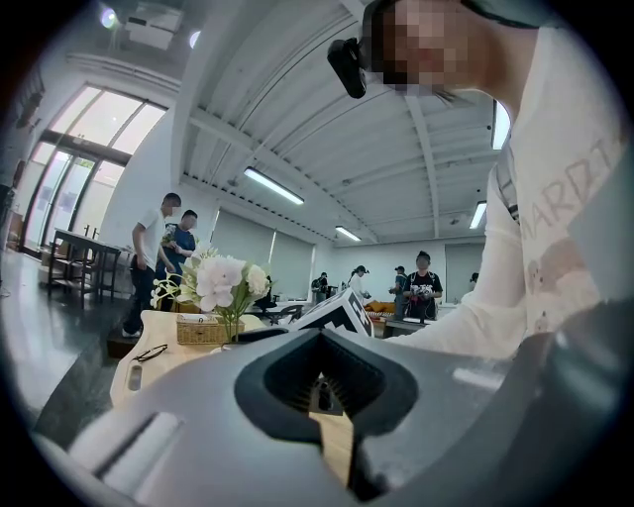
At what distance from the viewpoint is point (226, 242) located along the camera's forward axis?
341.5 cm

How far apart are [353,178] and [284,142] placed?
4.181 feet

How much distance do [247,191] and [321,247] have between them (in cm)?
314.5

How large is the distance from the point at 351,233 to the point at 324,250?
1674mm

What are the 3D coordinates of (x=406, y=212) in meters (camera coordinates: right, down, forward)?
(2.064, -0.988, 3.127)

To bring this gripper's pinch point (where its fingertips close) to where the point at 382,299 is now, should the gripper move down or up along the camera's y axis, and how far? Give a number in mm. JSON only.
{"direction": "down", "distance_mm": 1389}

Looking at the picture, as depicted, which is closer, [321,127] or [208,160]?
[321,127]

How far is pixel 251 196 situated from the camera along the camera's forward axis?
333.3cm

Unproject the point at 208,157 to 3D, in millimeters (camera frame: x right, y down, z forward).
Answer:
(-1960, -1736, 2042)

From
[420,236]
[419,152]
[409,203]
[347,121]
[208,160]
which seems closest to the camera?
[347,121]

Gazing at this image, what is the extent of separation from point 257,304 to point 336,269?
3.160 metres

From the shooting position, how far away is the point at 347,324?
145 millimetres

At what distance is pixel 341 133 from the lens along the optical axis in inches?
62.42

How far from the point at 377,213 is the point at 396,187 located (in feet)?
3.433

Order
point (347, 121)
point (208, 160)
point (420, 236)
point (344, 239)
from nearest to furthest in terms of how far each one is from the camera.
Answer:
point (347, 121) → point (208, 160) → point (420, 236) → point (344, 239)

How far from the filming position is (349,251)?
18.132ft

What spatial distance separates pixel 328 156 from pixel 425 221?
2.978m

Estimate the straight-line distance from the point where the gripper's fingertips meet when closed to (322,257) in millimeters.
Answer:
5338

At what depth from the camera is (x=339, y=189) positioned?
2.769m

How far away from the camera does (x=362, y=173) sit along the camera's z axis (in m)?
2.259

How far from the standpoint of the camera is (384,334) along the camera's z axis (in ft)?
5.093

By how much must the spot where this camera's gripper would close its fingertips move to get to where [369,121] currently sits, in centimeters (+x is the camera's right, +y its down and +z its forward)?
(58.4, -161.0, 123.8)

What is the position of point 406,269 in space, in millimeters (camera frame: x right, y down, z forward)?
(2746, 473, 4239)

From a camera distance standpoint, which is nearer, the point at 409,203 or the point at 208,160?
the point at 208,160

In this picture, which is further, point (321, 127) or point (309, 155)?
point (309, 155)

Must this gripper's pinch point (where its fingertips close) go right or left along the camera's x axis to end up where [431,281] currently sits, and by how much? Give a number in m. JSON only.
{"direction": "right", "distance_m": 1.517}

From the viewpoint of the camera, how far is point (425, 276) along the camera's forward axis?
1.797m
